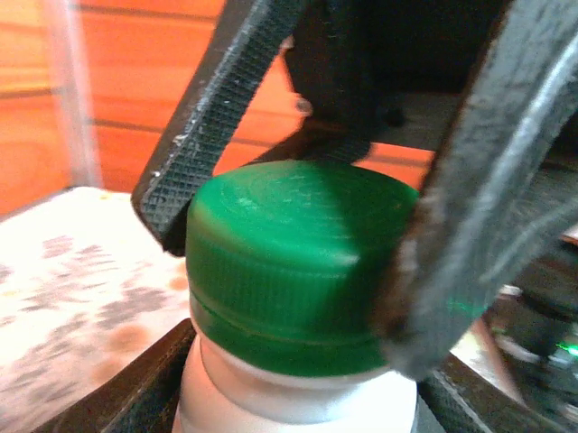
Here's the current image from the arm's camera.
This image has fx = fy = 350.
Question: What's the depth to the green cap near (289, 262) in centimeters? Use a full sentence.
Answer: The camera sees the green cap near (289, 262) at a depth of 4.9 cm.

Question: What is the true 3D distance from the spot at (66, 322) to the green cap near (289, 262) in centimeters? Reply in plain English.
Answer: Straight-line distance, the spot at (66, 322) to the green cap near (289, 262): 42.1 cm.

Question: Looking at this photo, is the spot at (89, 56) farther from the camera than the spot at (60, 239)?
Answer: yes

